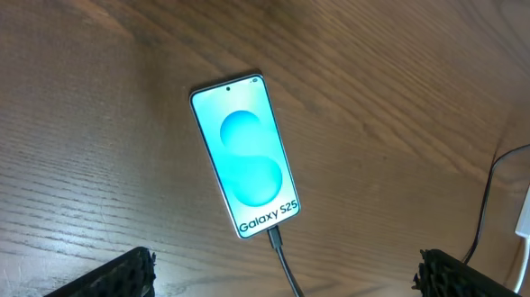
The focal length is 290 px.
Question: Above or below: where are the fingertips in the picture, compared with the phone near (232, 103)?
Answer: Below

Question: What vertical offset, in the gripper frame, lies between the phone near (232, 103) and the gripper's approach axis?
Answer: Up by 5mm

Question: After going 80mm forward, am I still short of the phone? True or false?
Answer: True

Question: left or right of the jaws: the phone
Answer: Left

